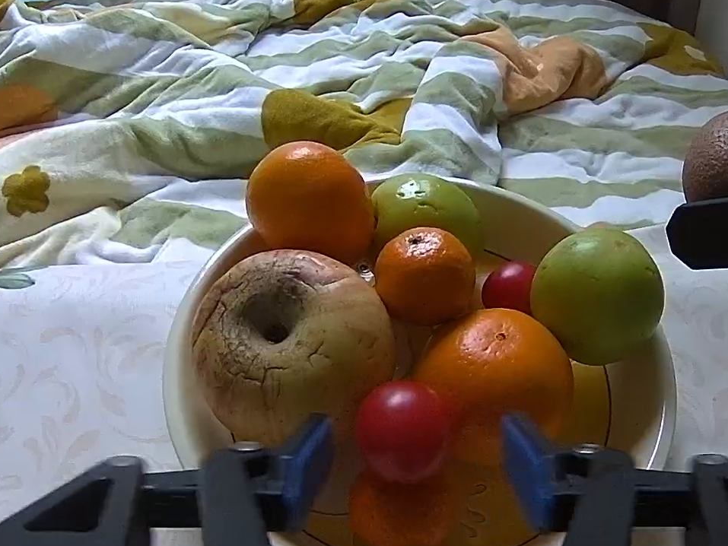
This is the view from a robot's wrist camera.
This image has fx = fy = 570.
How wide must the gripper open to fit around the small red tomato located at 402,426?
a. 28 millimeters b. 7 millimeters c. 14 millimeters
a
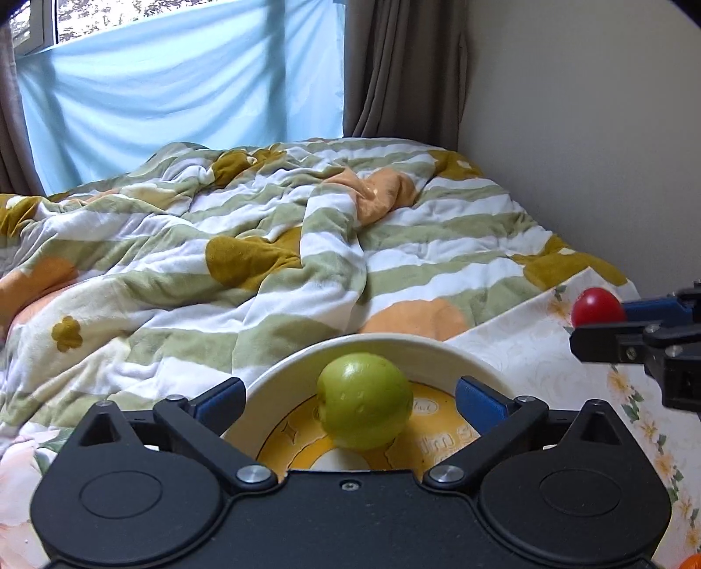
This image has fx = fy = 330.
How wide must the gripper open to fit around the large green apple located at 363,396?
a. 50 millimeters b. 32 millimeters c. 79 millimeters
a
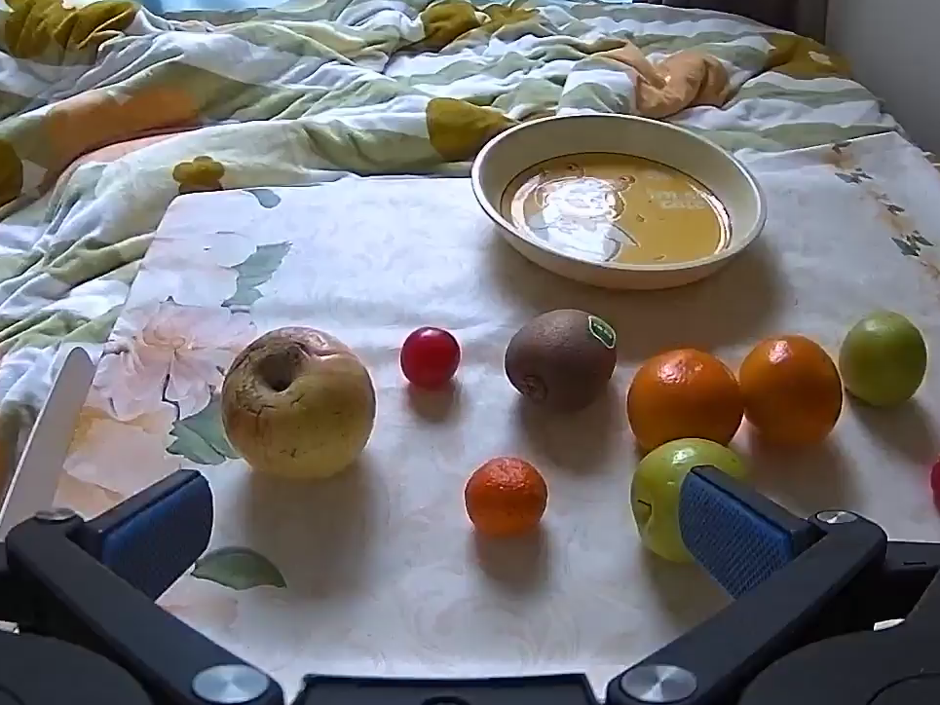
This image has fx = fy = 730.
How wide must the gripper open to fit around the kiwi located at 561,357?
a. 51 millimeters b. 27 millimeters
a
